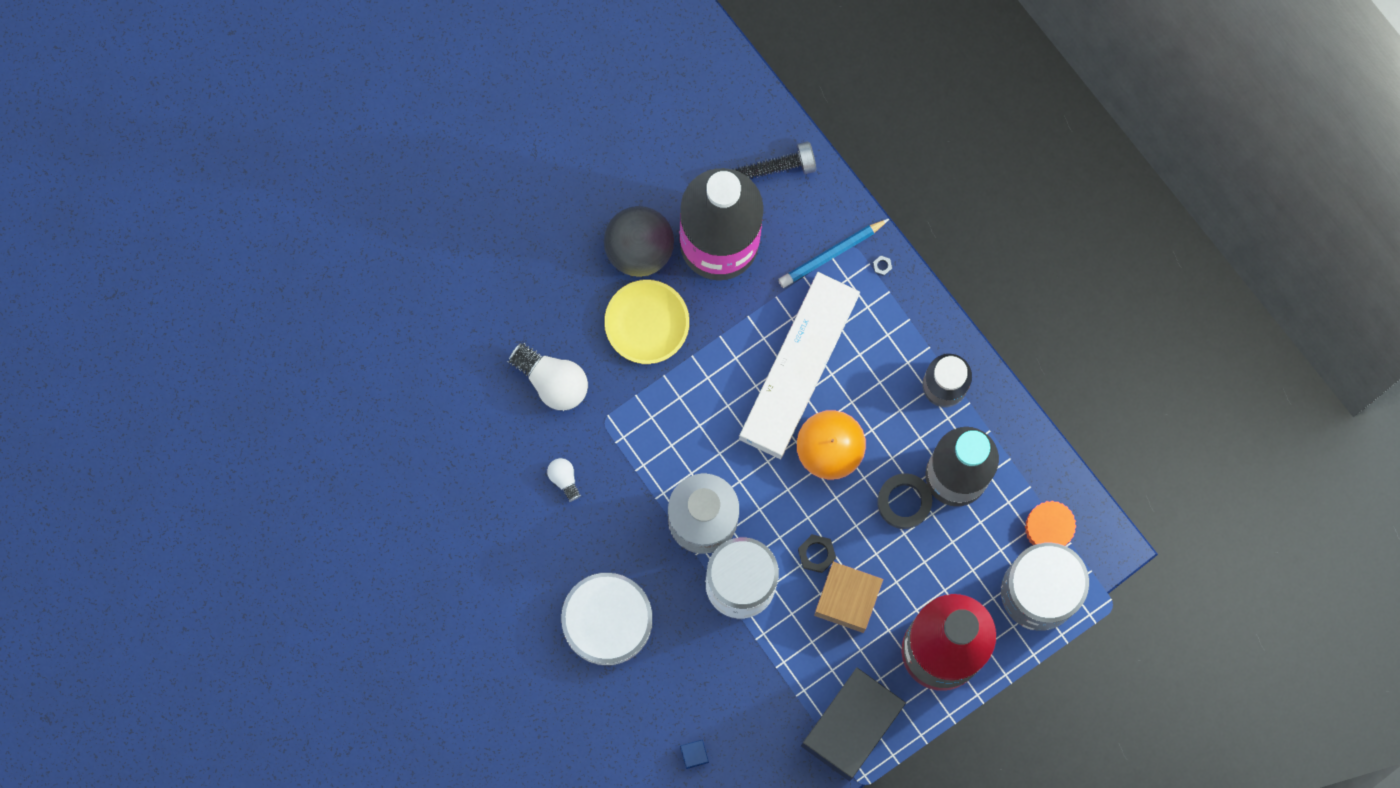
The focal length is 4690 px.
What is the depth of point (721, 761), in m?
4.411
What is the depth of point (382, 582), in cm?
443.0
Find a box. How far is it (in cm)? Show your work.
Position in the image: (853, 724)
Endpoints: (825, 763), (881, 685)
Span in the image = sqrt((881 - 825)**2 + (763 - 685)**2) = 96 px
True span ~ 9.0 cm
Depth = focal length * true span / span in the image = 4690 * 9.0 / 96 = 439.7 cm
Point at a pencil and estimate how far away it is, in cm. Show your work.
Position in the image: (830, 254)
Endpoints: (780, 283), (888, 219)
Span in the image = sqrt((888 - 780)**2 + (283 - 219)**2) = 126 px
True span ~ 12.1 cm
Depth = focal length * true span / span in the image = 4690 * 12.1 / 126 = 450.4 cm
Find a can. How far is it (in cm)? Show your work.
Position in the image: (606, 618)
Endpoints: (606, 573), (606, 664)
Span in the image = 664 - 573 = 91 px
True span ~ 8.5 cm
Depth = focal length * true span / span in the image = 4690 * 8.5 / 91 = 438.1 cm
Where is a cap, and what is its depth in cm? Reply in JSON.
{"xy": [1050, 524], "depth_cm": 441.5}
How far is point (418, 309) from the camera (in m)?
4.463
